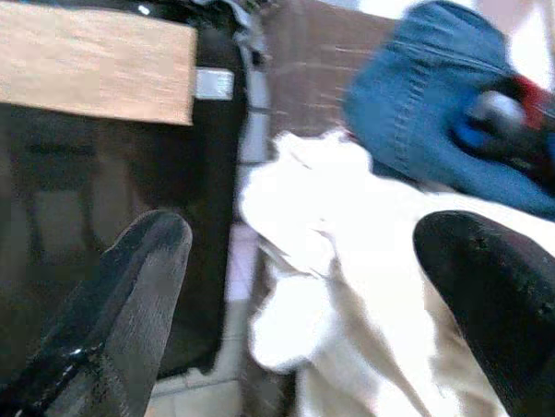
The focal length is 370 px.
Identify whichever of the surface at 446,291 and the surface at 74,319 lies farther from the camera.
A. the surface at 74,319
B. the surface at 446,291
B
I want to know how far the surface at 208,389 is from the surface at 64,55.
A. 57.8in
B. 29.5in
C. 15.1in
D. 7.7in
B
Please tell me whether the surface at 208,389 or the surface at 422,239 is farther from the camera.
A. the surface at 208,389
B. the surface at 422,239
A
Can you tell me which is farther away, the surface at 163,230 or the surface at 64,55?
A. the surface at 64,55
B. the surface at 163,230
A
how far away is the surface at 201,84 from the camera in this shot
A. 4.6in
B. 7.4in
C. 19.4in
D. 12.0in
C
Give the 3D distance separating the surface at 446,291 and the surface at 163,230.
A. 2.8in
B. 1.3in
A
